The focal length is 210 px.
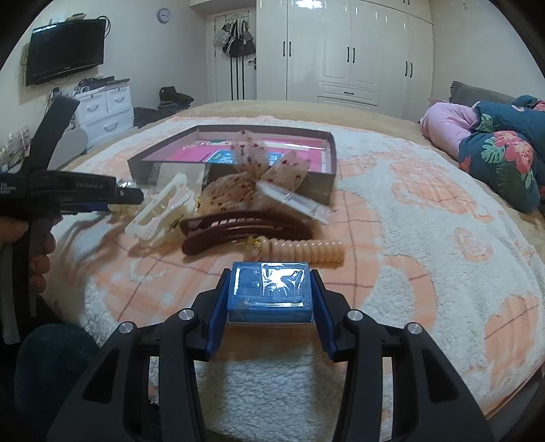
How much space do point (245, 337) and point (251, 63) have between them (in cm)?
348.4

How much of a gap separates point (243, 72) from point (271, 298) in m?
3.511

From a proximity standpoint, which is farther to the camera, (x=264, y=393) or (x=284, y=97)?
(x=284, y=97)

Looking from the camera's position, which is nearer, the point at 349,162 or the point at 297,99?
the point at 349,162

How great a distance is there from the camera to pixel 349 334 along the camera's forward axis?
0.065 metres

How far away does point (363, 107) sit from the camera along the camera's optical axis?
2.196 metres

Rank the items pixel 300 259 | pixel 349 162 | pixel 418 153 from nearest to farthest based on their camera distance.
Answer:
pixel 300 259 → pixel 349 162 → pixel 418 153

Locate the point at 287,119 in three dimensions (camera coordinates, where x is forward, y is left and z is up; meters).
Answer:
(0.695, -0.061, 0.382)

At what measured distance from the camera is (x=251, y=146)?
0.666 ft

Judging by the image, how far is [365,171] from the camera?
307 millimetres

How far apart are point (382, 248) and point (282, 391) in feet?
0.466

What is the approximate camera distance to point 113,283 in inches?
5.04

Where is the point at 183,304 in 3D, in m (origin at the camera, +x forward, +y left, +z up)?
(0.124, 0.058, -0.054)

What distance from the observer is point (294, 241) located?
0.497ft

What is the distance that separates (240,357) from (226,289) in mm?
45

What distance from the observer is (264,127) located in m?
0.411

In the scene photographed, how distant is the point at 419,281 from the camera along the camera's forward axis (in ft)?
0.439
